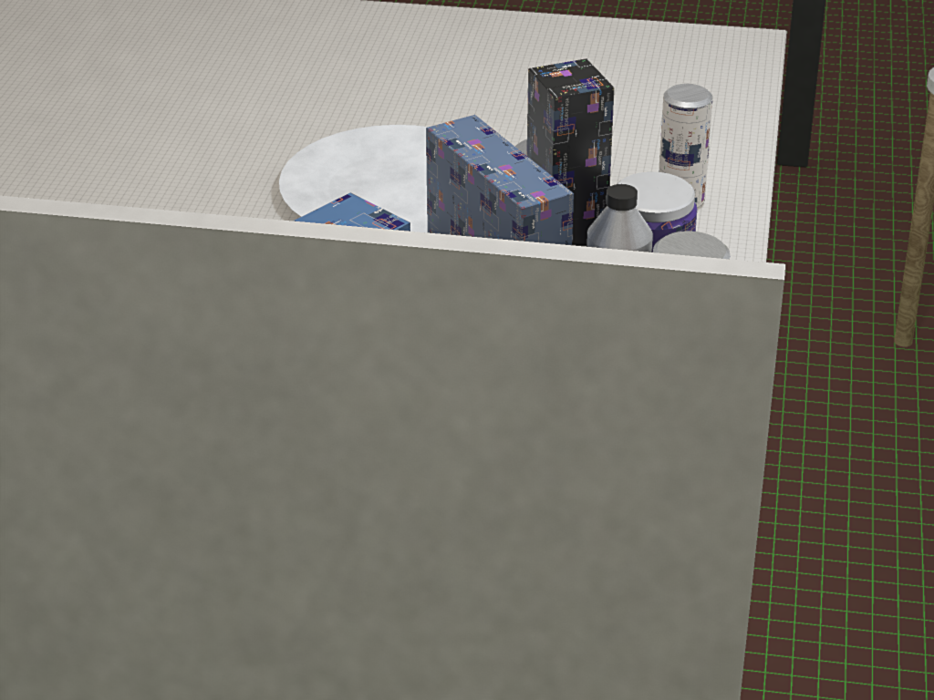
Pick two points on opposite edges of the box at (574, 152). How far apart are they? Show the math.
Real size ≈ 8.9 cm
Edges: (528, 151), (611, 153)
Size in pixels = √((611 - 528)² + (153 - 151)²) = 83 px
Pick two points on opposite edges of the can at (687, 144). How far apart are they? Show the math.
Real size ≈ 5.2 cm
Edges: (660, 143), (708, 146)
Size in pixels = √((708 - 660)² + (146 - 143)²) = 48 px
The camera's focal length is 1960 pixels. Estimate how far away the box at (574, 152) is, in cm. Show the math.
Distance = focal length × real size / size in pixels = 1960 × 8.9 / 83 = 210.2 cm
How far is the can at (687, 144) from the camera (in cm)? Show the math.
Distance = focal length × real size / size in pixels = 1960 × 5.2 / 48 = 212.3 cm
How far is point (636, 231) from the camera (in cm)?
189.4
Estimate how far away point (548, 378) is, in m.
1.399
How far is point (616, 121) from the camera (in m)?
2.342
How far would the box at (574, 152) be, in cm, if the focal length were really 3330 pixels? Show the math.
Distance = focal length × real size / size in pixels = 3330 × 8.9 / 83 = 357.1 cm
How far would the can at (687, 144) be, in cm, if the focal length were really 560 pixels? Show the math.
Distance = focal length × real size / size in pixels = 560 × 5.2 / 48 = 60.7 cm
